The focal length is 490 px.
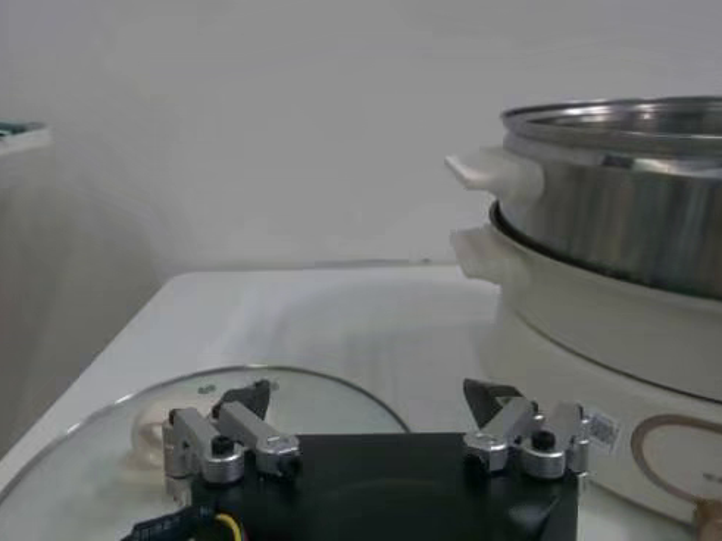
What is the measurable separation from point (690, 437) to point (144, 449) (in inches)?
12.11

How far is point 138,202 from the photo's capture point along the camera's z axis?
2.180 feet

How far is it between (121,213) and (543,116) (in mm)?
558

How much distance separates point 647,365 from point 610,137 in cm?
11.9

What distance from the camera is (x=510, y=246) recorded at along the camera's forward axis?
1.033ft

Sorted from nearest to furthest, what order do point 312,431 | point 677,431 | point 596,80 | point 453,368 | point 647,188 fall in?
1. point 647,188
2. point 677,431
3. point 312,431
4. point 453,368
5. point 596,80

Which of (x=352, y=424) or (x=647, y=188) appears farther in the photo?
(x=352, y=424)

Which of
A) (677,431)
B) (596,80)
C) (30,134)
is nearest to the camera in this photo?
(677,431)

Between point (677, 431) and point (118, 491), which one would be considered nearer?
point (677, 431)

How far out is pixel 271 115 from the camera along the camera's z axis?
620 millimetres

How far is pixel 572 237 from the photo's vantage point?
0.888 ft

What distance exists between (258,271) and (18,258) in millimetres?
362

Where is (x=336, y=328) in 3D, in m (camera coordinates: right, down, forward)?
(-0.028, 0.062, 0.520)

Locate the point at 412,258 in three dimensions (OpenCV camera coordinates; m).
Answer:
(0.072, -0.017, 0.694)

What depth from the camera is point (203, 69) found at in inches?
23.57

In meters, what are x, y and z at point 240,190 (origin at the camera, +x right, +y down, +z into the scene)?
(-0.165, -0.109, 0.658)

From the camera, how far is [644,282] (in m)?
0.245

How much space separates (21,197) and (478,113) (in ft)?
2.089

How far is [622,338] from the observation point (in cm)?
26.4

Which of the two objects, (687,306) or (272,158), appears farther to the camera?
(272,158)

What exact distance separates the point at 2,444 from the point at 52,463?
0.685m

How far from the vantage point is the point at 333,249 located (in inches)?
27.14

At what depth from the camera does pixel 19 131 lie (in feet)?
1.529
